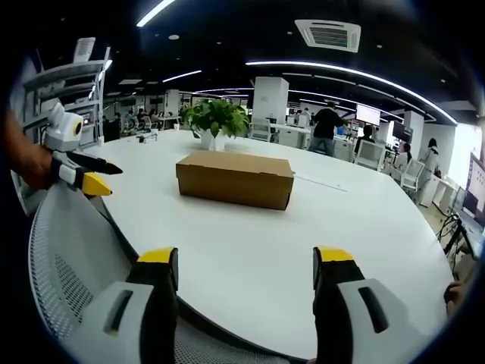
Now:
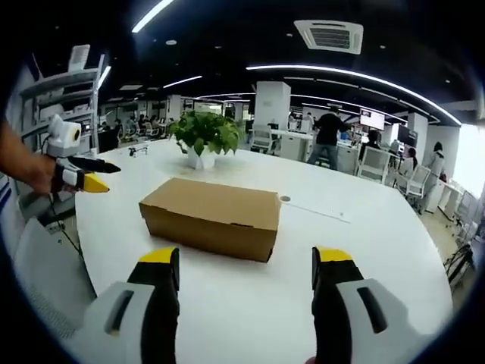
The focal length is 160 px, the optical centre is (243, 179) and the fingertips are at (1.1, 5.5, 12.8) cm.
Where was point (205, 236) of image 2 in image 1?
[234, 188]
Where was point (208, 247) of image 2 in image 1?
[233, 199]
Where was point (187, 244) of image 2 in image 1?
[214, 198]
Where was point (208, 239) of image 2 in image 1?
[234, 191]
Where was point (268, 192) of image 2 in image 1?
[281, 159]
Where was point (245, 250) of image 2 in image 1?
[265, 200]
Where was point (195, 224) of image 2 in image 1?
[225, 178]
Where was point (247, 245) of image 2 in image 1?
[268, 195]
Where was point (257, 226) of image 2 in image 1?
[279, 174]
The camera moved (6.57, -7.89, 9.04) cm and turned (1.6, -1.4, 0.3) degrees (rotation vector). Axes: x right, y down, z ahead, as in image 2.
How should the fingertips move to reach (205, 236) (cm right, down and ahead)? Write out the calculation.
Match in image 1: (234, 188)
Lens distortion: too large to triangulate
Depth ≈ 29.2 cm
Right of the camera ≈ -7.3 cm
Down from the camera ≈ 11.2 cm
From the fingertips = (right, down, depth) - fingertips = (-7.3, 11.2, 29.2) - (1.1, 5.5, 12.8) = (-8.4, 5.7, 16.4) cm
Between the fingers? no
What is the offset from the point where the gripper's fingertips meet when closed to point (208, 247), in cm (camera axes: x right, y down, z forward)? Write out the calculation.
Match in image 1: (233, 199)
Lens distortion: too large to triangulate
Depth ≈ 30.4 cm
Right of the camera ≈ -7.1 cm
Down from the camera ≈ 14.1 cm
From the fingertips = (right, down, depth) - fingertips = (-7.1, 14.1, 30.4) - (1.1, 5.5, 12.8) = (-8.2, 8.6, 17.6) cm
Between the fingers? no
